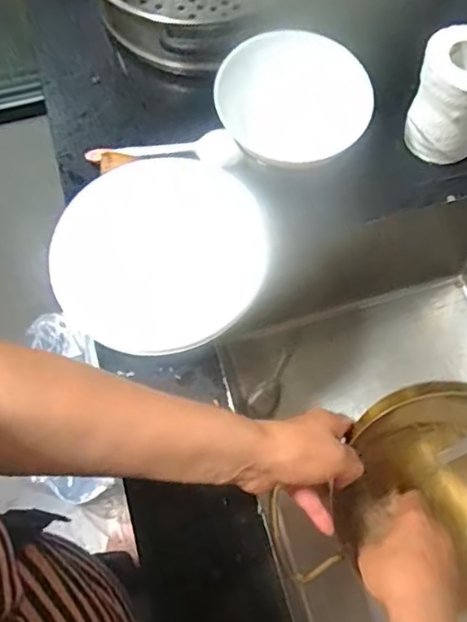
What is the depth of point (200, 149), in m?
0.595
